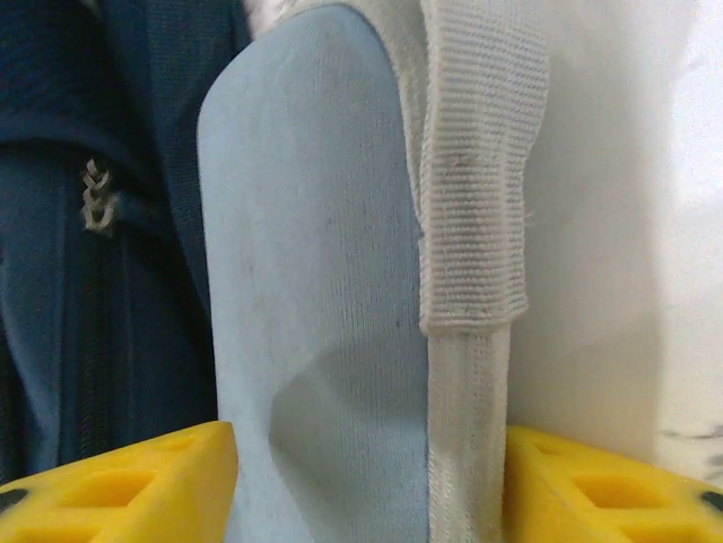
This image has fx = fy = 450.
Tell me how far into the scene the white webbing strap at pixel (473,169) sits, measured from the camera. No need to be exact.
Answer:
65 mm.
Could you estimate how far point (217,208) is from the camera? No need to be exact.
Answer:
102 mm.
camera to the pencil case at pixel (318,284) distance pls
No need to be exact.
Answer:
83 mm.
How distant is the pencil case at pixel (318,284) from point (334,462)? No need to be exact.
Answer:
35 mm.
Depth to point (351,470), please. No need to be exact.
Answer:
85 mm.
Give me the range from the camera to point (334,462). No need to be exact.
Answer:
87 mm.
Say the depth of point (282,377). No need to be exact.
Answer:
93 mm.
